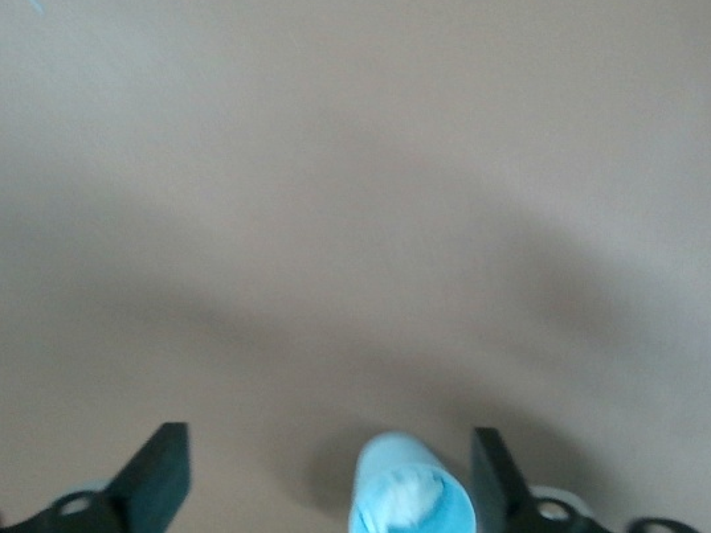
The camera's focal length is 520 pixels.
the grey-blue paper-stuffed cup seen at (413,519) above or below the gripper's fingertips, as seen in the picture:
below
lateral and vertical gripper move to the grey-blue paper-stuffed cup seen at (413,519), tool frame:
right 46 mm, then down 135 mm
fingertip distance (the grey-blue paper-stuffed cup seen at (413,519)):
234 mm
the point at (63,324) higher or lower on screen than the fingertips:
higher
